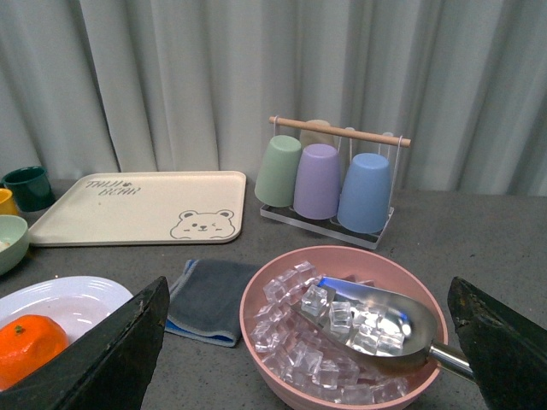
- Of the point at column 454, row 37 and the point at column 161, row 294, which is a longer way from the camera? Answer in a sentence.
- That's the point at column 454, row 37.
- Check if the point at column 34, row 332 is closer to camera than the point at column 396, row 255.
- Yes
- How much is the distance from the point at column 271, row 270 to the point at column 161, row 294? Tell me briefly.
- roughly 31.0cm
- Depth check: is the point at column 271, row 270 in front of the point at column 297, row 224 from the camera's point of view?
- Yes
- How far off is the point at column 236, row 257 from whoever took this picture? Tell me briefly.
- 56.8cm from the camera.
